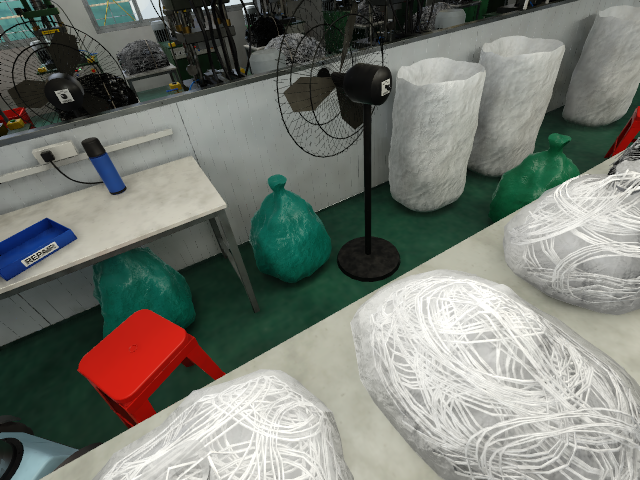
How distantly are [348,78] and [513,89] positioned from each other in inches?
59.66

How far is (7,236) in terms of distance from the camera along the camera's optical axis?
4.542ft

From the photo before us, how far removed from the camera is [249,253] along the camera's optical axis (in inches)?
90.74

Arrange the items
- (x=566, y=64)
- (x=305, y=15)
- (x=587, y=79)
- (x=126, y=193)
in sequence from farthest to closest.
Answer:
1. (x=305, y=15)
2. (x=566, y=64)
3. (x=587, y=79)
4. (x=126, y=193)

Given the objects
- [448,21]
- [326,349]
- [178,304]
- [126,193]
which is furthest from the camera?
[448,21]

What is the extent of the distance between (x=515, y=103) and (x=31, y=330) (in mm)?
3464

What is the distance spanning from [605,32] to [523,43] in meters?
1.042

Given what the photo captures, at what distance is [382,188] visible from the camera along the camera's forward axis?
2778mm

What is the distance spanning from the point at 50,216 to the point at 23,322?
0.839 metres

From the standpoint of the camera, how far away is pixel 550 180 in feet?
6.169

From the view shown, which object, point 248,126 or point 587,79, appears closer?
point 248,126

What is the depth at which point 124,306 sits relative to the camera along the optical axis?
159.9cm

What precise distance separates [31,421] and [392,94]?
2824mm

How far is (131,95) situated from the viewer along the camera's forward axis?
2.736m

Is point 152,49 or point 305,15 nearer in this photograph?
point 152,49

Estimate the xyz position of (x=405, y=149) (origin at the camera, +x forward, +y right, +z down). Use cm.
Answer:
(217.6, 57.5, -60.9)

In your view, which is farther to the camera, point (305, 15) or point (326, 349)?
point (305, 15)

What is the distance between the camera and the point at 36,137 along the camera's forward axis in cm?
146.4

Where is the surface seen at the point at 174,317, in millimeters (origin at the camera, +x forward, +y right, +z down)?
(1712, -770, 410)

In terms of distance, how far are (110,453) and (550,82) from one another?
3.026m

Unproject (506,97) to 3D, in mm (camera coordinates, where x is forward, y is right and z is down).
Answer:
(2300, 1326, -1013)

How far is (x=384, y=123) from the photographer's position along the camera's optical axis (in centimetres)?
246.3

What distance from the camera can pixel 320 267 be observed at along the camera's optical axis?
6.973 ft
